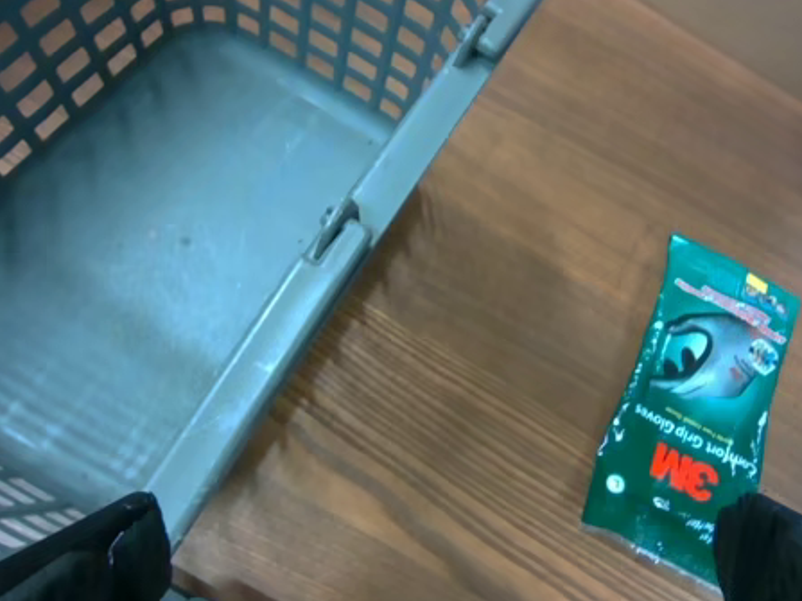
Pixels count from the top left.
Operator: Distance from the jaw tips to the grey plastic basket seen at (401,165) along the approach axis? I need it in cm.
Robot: 13.0 centimetres
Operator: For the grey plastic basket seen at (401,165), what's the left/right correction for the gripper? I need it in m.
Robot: left: 0.016 metres
